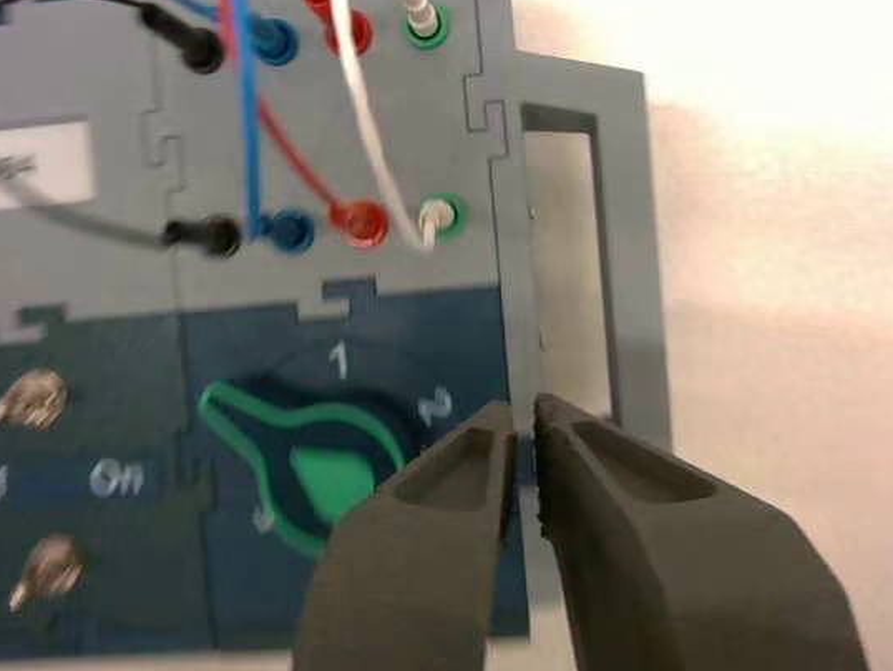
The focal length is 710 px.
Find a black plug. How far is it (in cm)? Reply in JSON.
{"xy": [195, 40], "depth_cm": 20.4}
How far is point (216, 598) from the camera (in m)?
0.221
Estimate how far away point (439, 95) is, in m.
0.213
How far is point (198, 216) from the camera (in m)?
0.219
